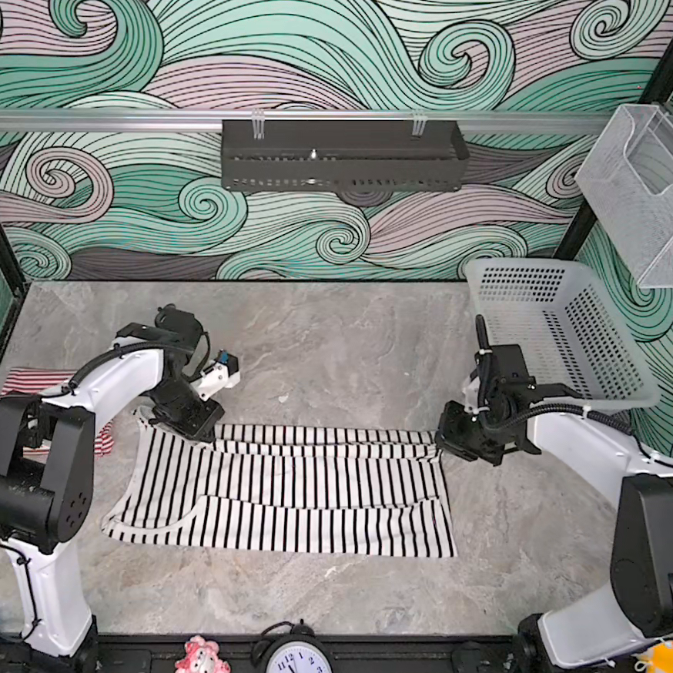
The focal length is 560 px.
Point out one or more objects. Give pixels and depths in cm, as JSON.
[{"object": "pink plush toy", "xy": [199, 667], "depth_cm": 72.6}]
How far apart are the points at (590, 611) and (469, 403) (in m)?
0.495
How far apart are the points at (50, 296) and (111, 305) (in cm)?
14.3
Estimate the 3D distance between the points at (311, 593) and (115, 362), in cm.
46.8
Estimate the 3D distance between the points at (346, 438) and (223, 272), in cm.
48.0
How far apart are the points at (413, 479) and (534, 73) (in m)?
0.700
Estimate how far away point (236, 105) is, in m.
0.968
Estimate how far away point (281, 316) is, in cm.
117.8
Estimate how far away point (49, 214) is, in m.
1.159
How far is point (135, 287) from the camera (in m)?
1.229
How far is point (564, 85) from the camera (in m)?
0.942
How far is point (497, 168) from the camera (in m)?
1.066
